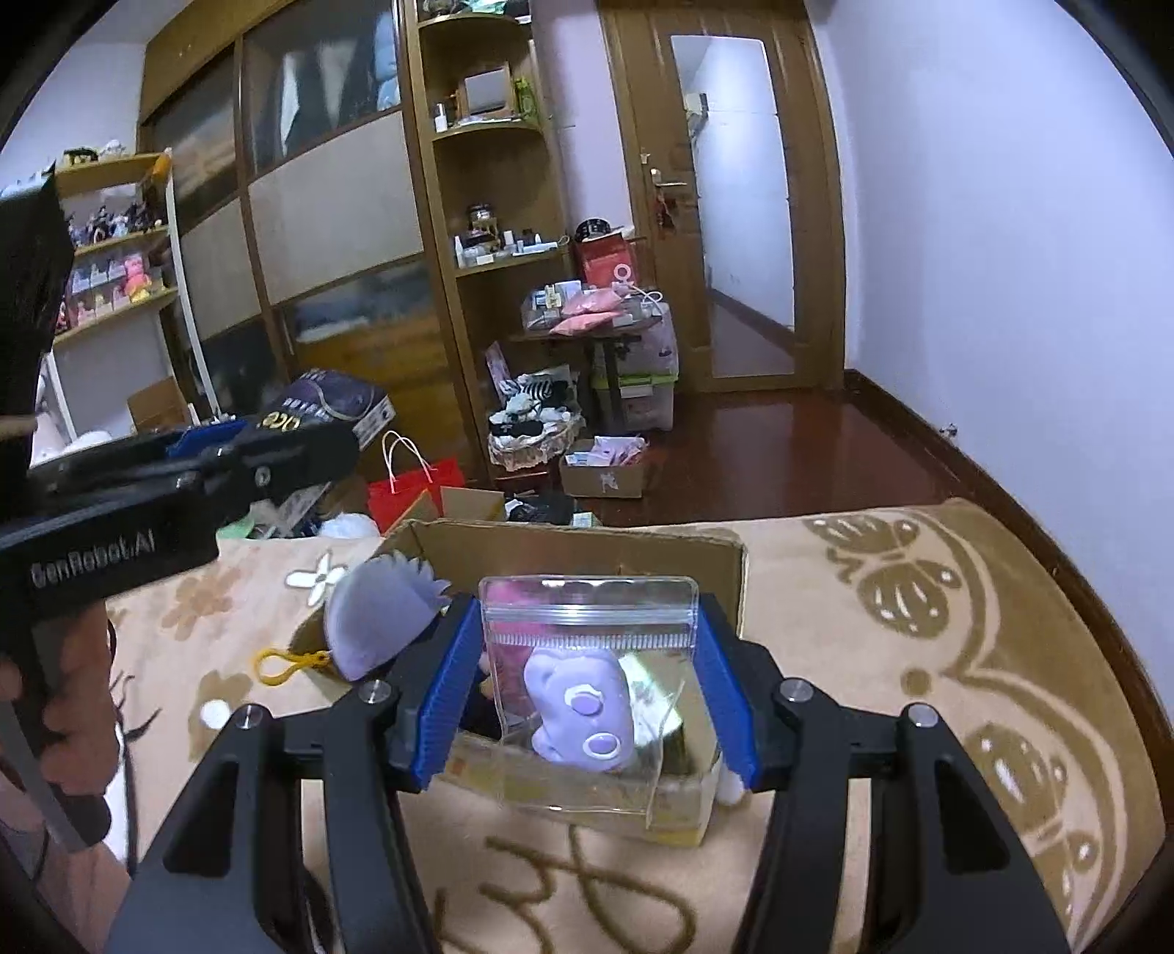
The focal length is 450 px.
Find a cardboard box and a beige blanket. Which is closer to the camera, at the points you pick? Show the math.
Cardboard box: pixel (580, 481), depth ≈ 129.9 cm
Beige blanket: pixel (890, 607), depth ≈ 29.4 cm
Comparison: 29.4 < 129.9
Answer: beige blanket
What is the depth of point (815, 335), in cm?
177.2
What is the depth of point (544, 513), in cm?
112.8
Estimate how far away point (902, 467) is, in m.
1.292
